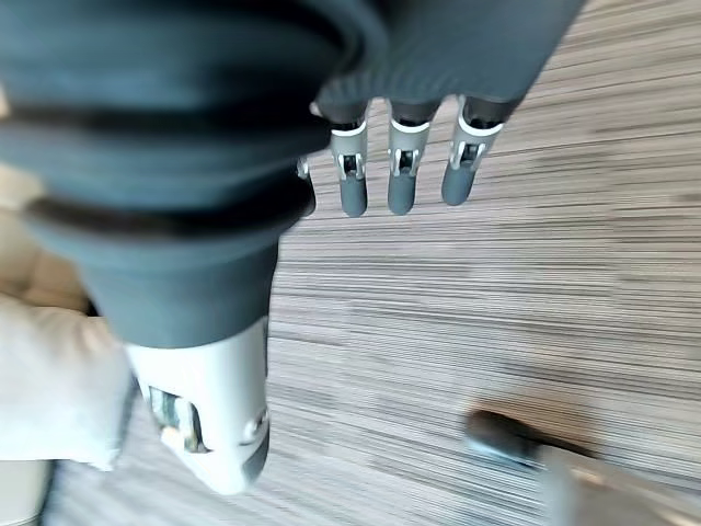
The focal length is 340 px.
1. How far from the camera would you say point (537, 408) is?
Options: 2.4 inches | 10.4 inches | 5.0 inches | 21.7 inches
21.7 inches
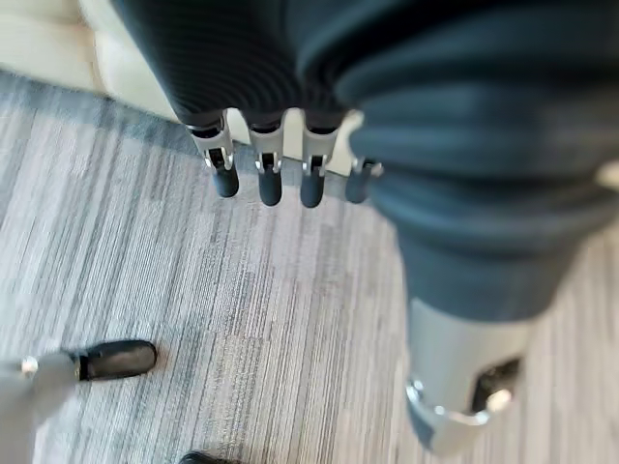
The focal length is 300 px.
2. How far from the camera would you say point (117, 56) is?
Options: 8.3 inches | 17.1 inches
17.1 inches
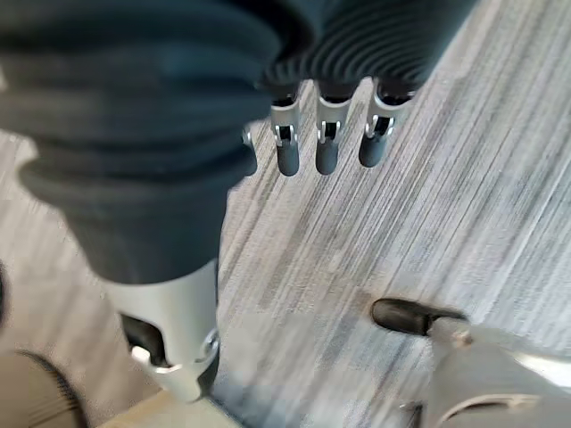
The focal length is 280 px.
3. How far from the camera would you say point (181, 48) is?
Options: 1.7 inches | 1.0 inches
1.7 inches
